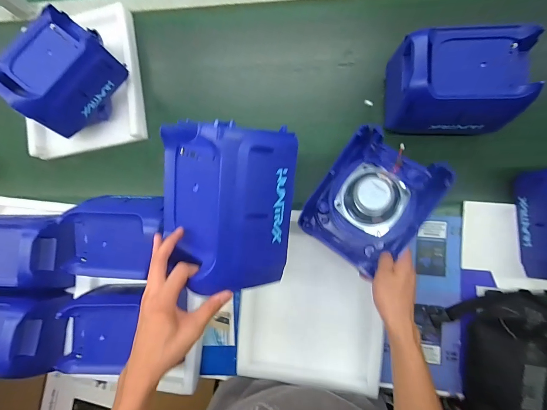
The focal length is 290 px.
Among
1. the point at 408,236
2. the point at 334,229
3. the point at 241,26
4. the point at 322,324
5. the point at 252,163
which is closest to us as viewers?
the point at 252,163

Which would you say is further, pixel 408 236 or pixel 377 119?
pixel 377 119

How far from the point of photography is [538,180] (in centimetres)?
54.1

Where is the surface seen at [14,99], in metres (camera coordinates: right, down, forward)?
(-0.509, -0.207, 0.572)

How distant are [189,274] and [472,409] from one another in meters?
0.627

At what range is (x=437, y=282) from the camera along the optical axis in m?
0.622

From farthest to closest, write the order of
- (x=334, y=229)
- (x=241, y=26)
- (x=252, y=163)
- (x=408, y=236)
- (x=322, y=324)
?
(x=241, y=26), (x=322, y=324), (x=334, y=229), (x=408, y=236), (x=252, y=163)

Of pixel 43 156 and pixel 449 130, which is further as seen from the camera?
pixel 43 156

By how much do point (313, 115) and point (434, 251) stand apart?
1.365 ft

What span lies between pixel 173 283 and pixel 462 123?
23.11 inches

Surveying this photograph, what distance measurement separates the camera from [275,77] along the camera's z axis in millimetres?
710

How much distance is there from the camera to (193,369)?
0.617 metres

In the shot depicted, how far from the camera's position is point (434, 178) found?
0.463 meters

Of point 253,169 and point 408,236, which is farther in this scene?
point 408,236

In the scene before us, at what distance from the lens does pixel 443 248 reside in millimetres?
616

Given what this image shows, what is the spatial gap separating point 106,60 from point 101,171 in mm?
284

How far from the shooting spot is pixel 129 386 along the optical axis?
315 millimetres

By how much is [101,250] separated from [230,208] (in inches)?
15.31

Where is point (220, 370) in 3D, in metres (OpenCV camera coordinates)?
(-0.116, 0.363, 0.632)

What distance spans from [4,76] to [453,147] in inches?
37.10

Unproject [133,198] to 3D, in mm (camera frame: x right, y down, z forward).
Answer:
(-296, -14, 614)

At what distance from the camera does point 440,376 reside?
59.9 cm

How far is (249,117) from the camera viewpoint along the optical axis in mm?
744
